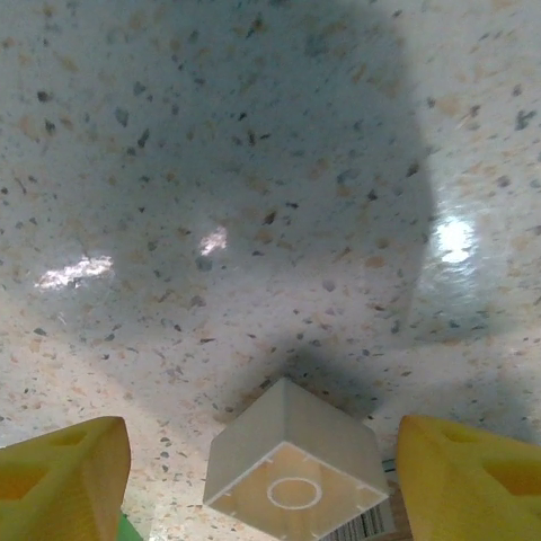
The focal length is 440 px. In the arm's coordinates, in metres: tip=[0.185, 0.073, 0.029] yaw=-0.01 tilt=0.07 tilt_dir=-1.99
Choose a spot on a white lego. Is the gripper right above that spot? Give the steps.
White lego: pixel (293, 468)
Spot straight below the gripper: (262, 415)
Gap right in the picture ≈ 0.007 m
Gap up in the picture ≈ -0.013 m
Picture right, in the arm's axes = (cos(yaw), sin(yaw)) = (cos(-0.01), sin(-0.01)) = (1.000, -0.010)
Picture up, in the arm's axes = (-sin(yaw), cos(yaw)) = (0.010, 1.000)
Move = gap right · picture right + gap up · picture up = 0.007 · (1.000, -0.010) + (-0.013) · (0.010, 1.000) = (0.007, -0.013) m
Target = tip + move = (0.185, 0.073) + (0.007, -0.013) = (0.192, 0.060) m
Length of the move = √(0.007² + (-0.013)²) = 0.015 m
Lined up (within 0.02 m)? 0.015 < 0.02, so yes
